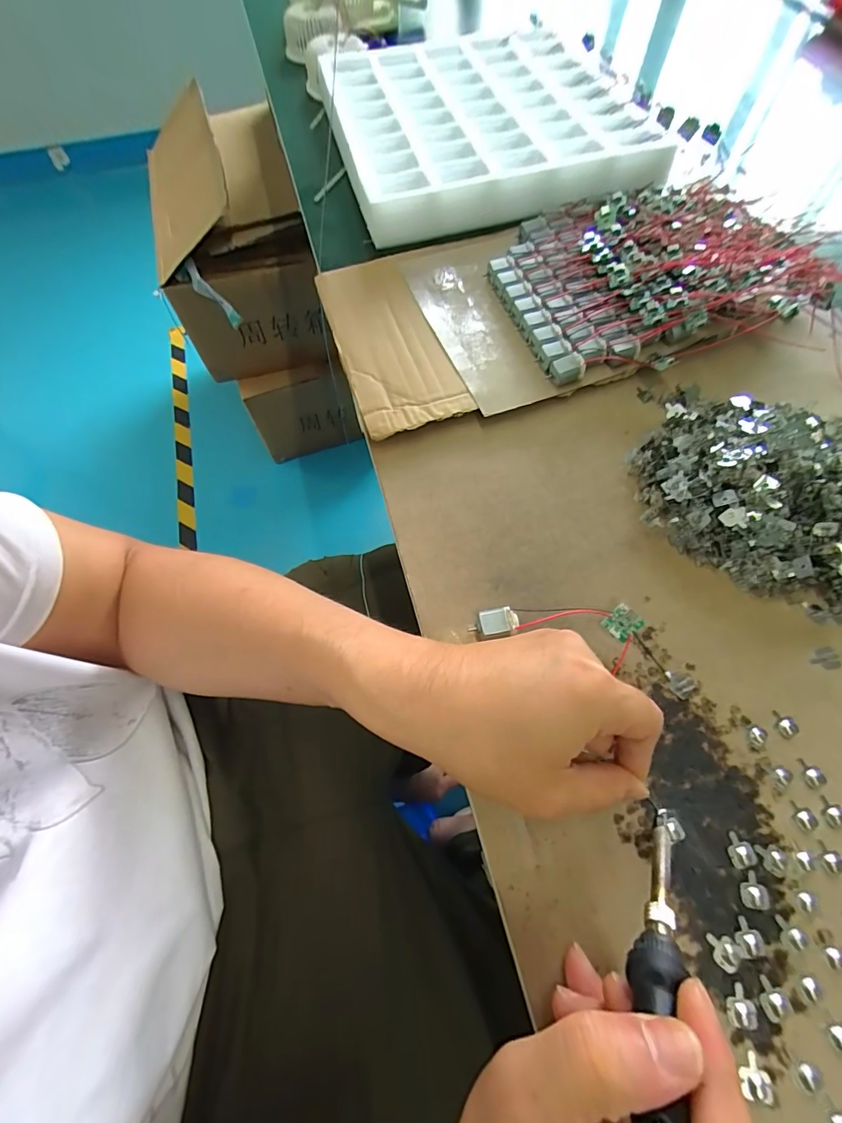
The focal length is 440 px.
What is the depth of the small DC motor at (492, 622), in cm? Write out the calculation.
Opposite edges: (471, 629), (519, 620)
Physical size: about 3.0 cm
Size in pixels = sqrt((519 - 471)^2 + (629 - 620)^2) = 49 px
Depth = focal length * physical size / size in pixels = 440 * 3.0 / 49 = 26.9 cm
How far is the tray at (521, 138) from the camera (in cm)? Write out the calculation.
Opposite edges: (357, 202), (671, 134)
Physical size: about 35.0 cm
Size in pixels = sqrt((671 - 357)^2 + (202 - 134)^2) = 321 px
Depth = focal length * physical size / size in pixels = 440 * 35.0 / 321 = 48.0 cm
